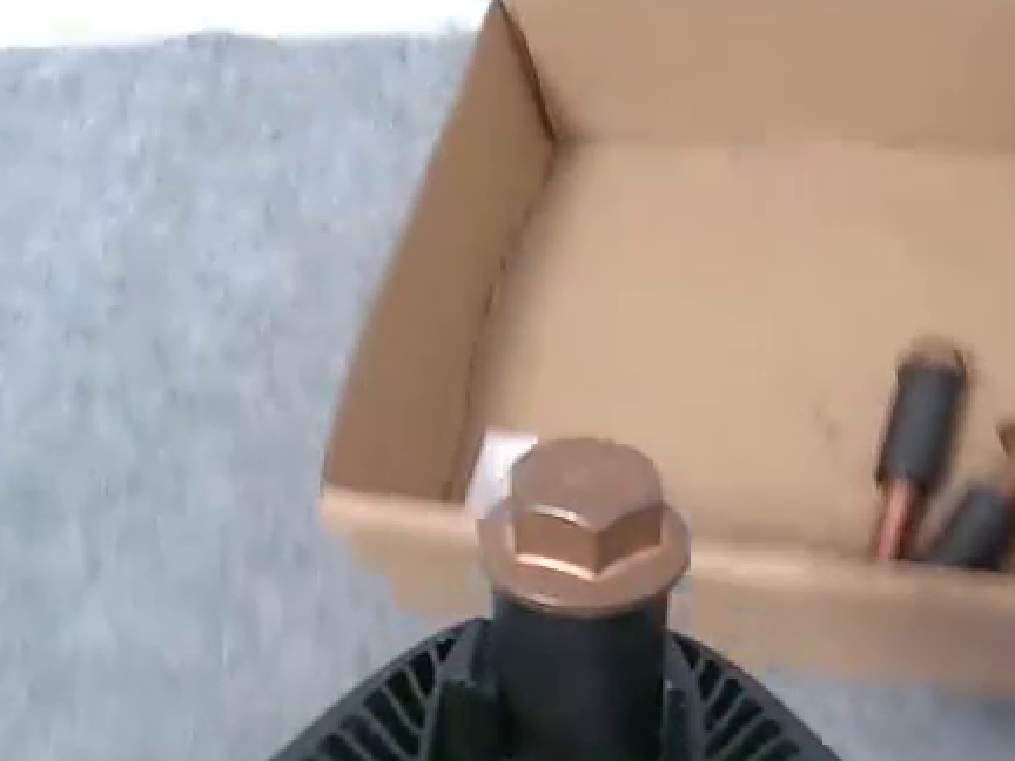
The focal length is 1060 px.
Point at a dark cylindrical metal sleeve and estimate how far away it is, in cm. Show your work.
Pixel: (581, 679)
Edges: (507, 725), (662, 722)
Span in the image = sqrt((662 - 507)**2 + (725 - 722)**2) = 155 px
Real span ~ 1.7 cm
Distance = focal length * real span / span in the image = 1060 * 1.7 / 155 = 11.6 cm
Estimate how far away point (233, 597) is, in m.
0.327
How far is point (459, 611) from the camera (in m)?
0.305
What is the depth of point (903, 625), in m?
0.239
